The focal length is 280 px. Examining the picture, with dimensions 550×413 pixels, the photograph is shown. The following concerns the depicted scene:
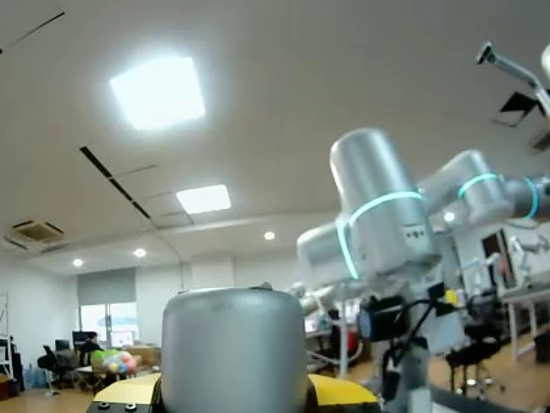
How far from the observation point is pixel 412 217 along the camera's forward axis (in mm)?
278

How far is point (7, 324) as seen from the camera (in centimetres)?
257.5

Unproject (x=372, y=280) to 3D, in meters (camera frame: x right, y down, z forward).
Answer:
(0.111, 0.079, 0.291)

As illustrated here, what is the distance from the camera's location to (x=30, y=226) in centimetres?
279.4

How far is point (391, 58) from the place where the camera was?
6.110 ft

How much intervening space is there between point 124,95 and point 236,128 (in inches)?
40.96

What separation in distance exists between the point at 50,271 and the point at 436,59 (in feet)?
21.95

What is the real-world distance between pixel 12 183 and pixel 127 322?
3.31 m

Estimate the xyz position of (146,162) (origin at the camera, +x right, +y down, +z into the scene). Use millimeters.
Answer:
(-1246, -476, 2530)

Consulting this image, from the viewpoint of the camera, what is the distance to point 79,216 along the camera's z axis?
3015 millimetres

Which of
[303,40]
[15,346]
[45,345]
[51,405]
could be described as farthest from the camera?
[45,345]

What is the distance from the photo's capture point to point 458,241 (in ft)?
14.91

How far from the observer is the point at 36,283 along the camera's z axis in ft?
11.93

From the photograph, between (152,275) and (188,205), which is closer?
(188,205)

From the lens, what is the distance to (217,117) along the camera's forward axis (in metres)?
2.25

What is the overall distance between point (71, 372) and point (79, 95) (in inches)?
180.02

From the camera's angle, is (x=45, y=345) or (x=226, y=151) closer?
(x=226, y=151)

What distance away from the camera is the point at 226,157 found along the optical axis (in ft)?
9.10

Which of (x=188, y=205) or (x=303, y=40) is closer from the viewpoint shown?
(x=303, y=40)

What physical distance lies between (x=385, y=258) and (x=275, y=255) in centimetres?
481.0

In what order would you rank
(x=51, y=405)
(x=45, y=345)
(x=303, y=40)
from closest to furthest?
(x=303, y=40), (x=51, y=405), (x=45, y=345)

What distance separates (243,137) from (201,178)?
2.562 feet

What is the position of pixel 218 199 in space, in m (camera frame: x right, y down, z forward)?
(-0.711, -0.099, 3.494)
